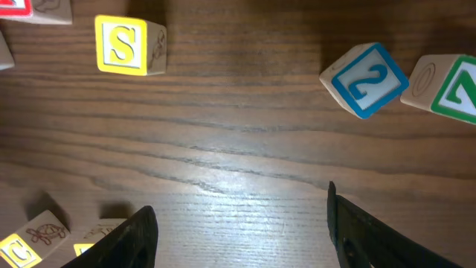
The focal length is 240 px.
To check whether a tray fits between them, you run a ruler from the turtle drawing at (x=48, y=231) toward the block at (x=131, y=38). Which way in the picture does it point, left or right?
Right

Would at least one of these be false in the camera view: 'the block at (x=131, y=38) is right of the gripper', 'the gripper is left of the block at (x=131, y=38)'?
Yes

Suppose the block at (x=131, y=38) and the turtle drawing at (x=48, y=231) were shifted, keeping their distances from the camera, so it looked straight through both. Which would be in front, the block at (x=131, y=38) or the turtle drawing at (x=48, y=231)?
The block

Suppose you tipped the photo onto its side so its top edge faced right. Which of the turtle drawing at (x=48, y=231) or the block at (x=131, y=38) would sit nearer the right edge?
The block

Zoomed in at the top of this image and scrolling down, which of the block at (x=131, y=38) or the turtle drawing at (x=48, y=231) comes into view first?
The block

